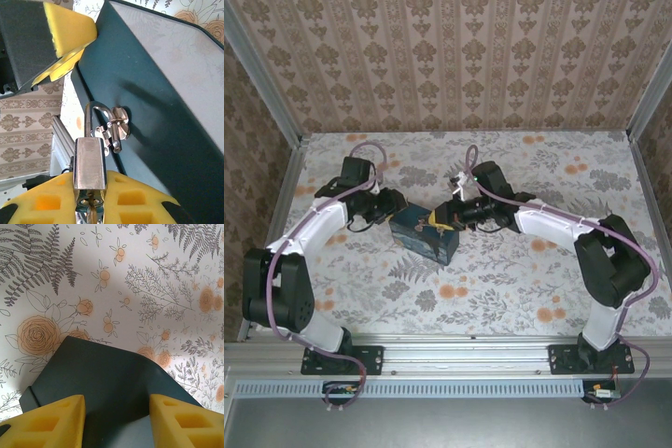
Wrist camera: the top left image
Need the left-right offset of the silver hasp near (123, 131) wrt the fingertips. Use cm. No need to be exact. My estimate is 2 centimeters to the right.
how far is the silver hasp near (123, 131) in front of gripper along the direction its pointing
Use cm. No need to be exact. Approximately 2 centimeters.
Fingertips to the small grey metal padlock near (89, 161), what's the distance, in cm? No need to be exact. 2 centimeters, roughly.
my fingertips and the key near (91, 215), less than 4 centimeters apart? Yep.
